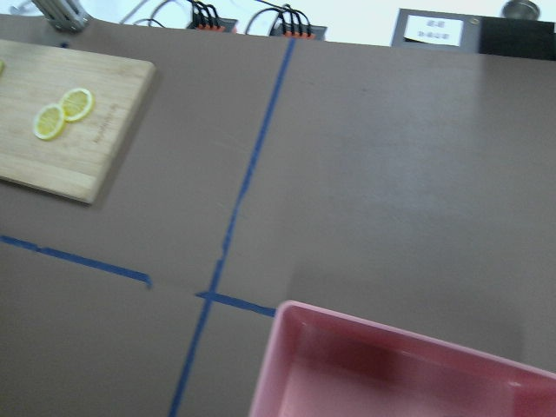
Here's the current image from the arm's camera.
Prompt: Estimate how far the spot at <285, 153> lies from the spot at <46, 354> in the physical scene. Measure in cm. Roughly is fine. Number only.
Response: 43

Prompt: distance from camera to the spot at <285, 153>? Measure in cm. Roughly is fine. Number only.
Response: 59

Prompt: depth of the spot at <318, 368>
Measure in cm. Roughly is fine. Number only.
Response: 45

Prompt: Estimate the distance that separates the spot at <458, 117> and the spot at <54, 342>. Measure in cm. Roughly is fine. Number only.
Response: 63

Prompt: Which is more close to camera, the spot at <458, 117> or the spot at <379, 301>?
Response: spot at <379, 301>

